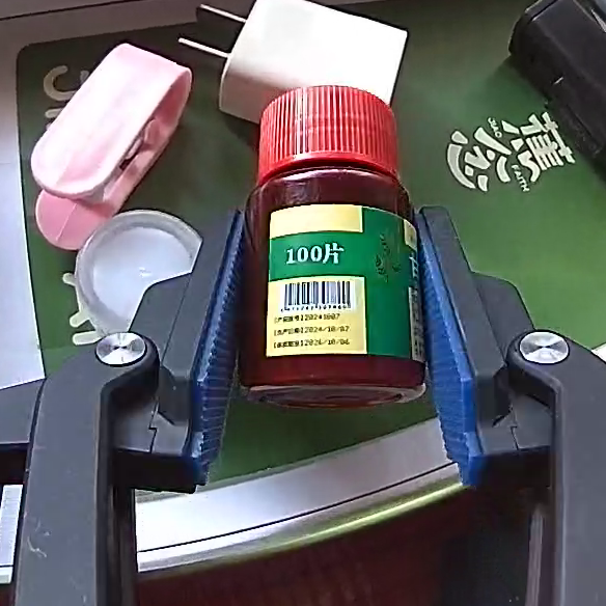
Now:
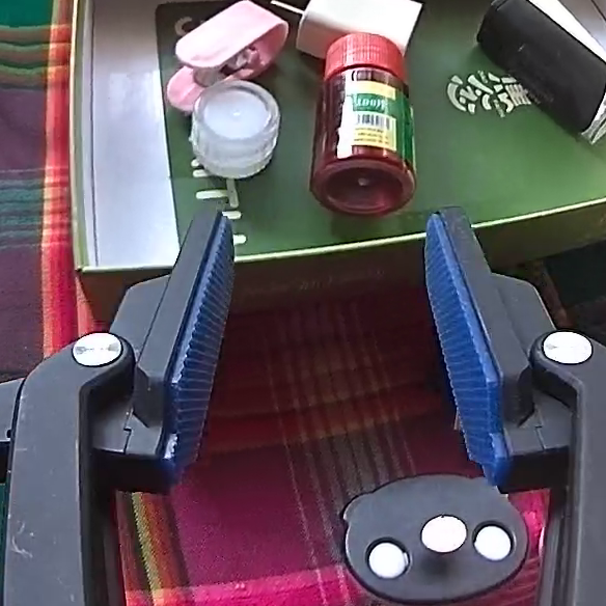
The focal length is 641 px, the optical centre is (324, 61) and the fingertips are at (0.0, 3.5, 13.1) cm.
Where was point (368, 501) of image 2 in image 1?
out of view
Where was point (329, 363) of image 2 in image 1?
[295, 605]
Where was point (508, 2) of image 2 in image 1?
[546, 11]
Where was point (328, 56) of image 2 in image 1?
[262, 130]
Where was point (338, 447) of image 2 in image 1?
out of view
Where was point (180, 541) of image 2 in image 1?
out of view
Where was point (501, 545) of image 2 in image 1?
out of view
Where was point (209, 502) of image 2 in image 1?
out of view
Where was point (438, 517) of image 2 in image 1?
out of view
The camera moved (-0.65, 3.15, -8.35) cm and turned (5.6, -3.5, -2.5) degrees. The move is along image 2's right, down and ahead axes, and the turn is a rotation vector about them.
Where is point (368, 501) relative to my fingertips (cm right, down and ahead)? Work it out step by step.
Same point in image 1: out of view, so can't triangulate
Estimated depth ≈ 13.3 cm
Right of the camera ≈ 1.1 cm
Down from the camera ≈ 11.0 cm
Offset = (right, down, depth) - fingertips = (1.1, 11.0, 13.3) - (0.0, 3.5, 13.1) = (1.1, 7.5, 0.2) cm
Would closing now pinch that exact spot? no
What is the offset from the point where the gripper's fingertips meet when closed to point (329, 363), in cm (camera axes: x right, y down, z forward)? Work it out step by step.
Same point in image 1: (295, 605)
Lens distortion: too large to triangulate
Estimated depth ≈ 16.5 cm
Right of the camera ≈ 0.1 cm
Down from the camera ≈ 8.4 cm
Offset = (right, down, depth) - fingertips = (0.1, 8.4, 16.5) - (0.0, 3.5, 13.1) = (0.1, 4.9, 3.4) cm
Would closing now pinch that exact spot? no
